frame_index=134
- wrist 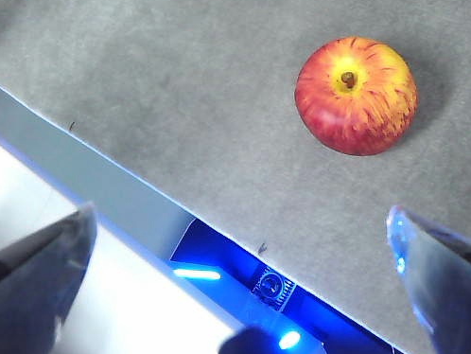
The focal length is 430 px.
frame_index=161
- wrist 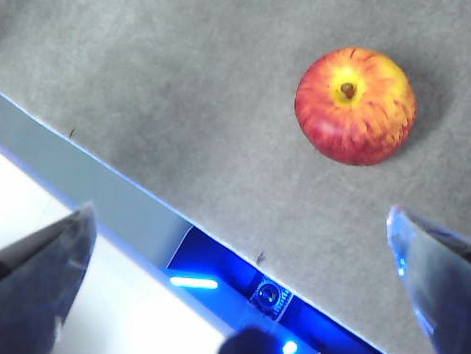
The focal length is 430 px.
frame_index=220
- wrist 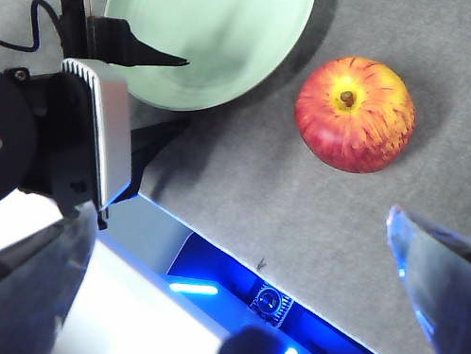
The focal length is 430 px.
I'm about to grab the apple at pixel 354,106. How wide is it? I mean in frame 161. 7.2 cm
